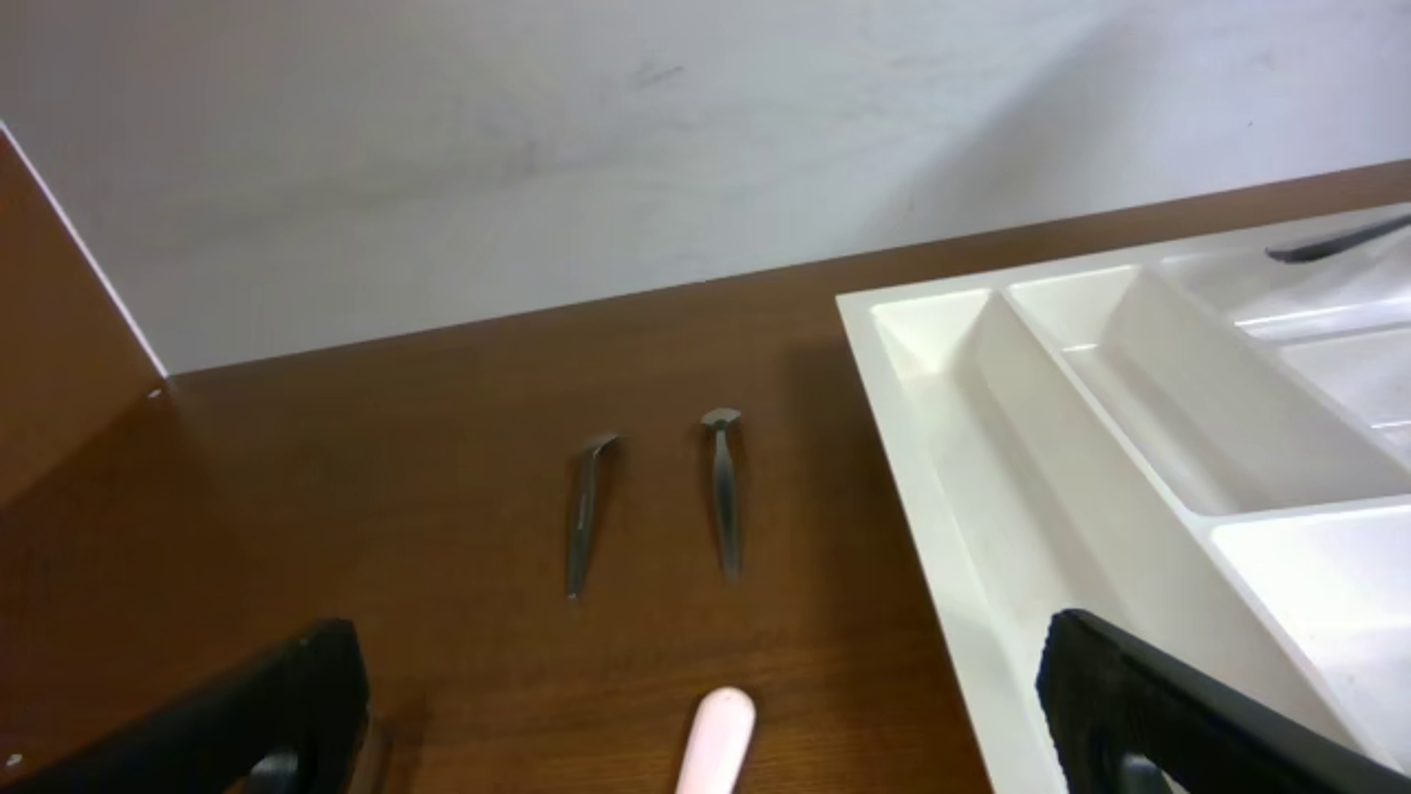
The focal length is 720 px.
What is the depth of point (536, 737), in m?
0.274
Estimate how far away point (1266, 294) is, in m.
0.404
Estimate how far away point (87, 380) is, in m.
0.587
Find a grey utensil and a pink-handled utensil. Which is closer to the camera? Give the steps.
Grey utensil: pixel (722, 417), depth ~ 43.1 cm
Pink-handled utensil: pixel (722, 726), depth ~ 25.6 cm
Comparison: 25.6 < 43.1
Closer: pink-handled utensil
